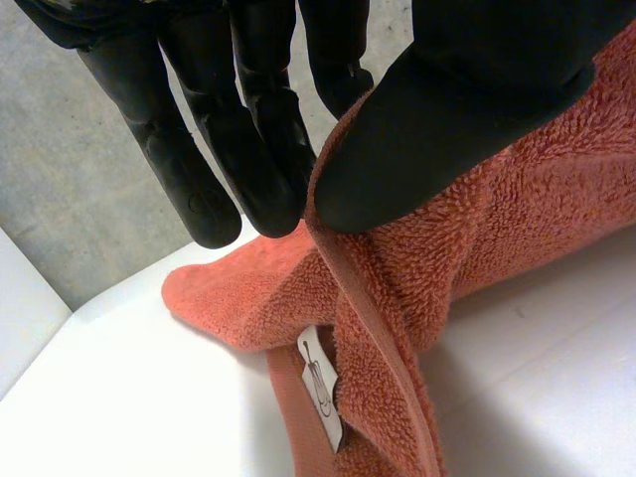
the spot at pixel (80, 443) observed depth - 0.248 m.
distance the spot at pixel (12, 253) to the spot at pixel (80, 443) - 0.431 m.
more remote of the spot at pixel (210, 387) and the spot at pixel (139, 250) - The spot at pixel (139, 250).
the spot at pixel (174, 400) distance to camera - 0.241 m.
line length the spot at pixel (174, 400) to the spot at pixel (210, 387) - 0.027 m.
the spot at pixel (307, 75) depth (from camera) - 0.618 m.
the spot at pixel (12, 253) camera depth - 0.551 m.
